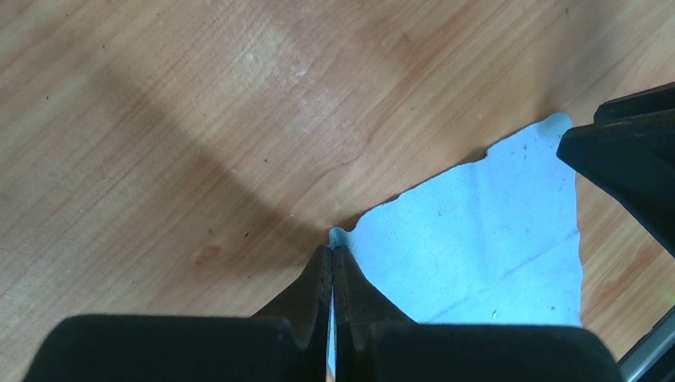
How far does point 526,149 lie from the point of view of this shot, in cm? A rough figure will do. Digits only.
17
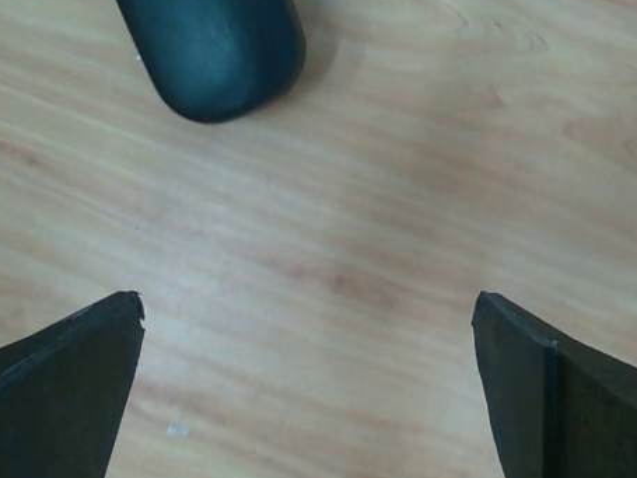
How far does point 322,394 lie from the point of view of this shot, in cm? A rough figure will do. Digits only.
26
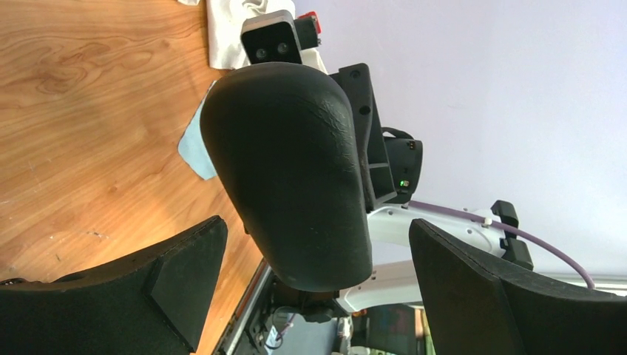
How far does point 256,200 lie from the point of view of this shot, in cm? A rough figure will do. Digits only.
14
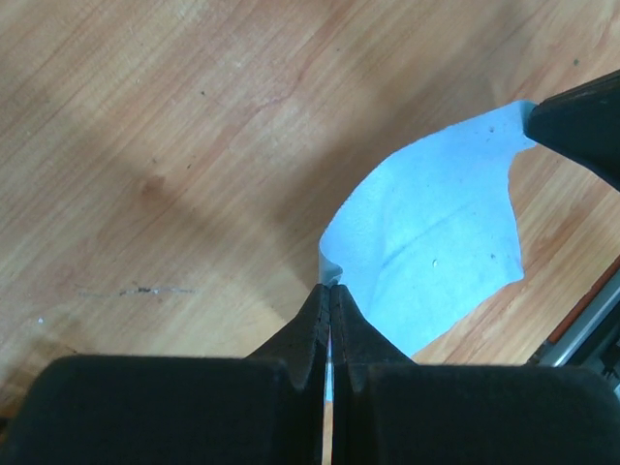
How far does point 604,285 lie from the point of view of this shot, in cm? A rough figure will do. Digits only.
29
